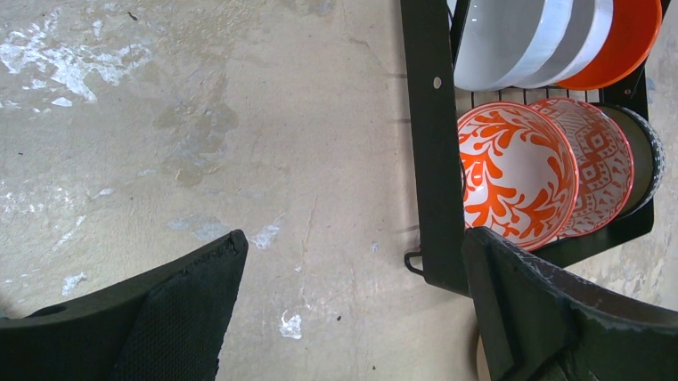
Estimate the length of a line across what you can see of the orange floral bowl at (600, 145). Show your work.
Real size ≈ 10.1 cm
Edges: (575, 101), (603, 225)
Apparent size = √((603 - 575)² + (225 - 101)²) = 127 px
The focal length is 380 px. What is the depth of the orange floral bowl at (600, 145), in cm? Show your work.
Depth = focal length × real size / apparent size = 380 × 10.1 / 127 = 30.2 cm
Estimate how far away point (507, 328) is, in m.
0.115
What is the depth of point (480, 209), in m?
0.331
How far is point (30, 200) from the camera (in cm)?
19.8
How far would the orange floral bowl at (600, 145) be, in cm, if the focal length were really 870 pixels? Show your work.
Depth = focal length × real size / apparent size = 870 × 10.1 / 127 = 69.2 cm
